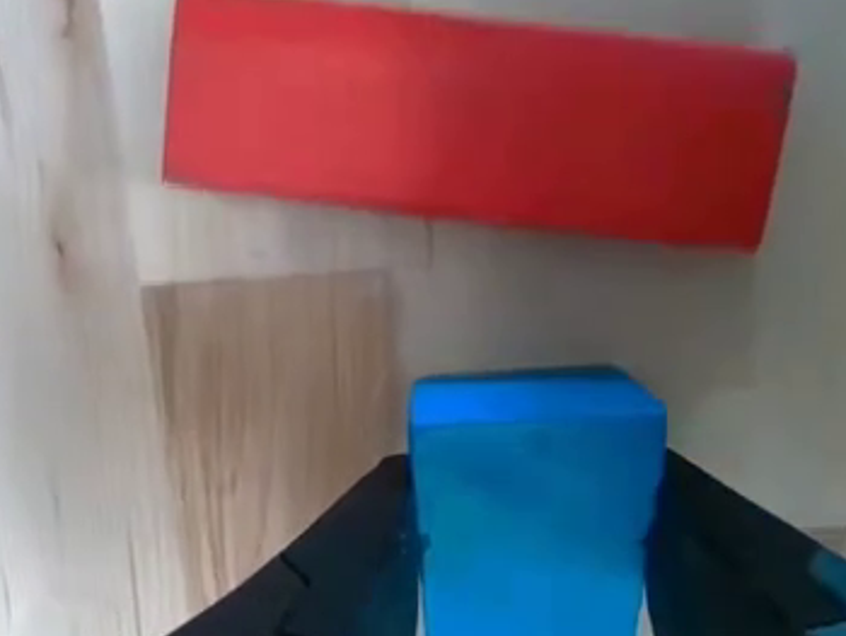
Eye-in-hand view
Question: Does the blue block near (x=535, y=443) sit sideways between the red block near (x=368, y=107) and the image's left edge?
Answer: no

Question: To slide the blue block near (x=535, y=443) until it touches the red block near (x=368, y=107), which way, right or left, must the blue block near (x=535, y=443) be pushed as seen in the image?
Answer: left

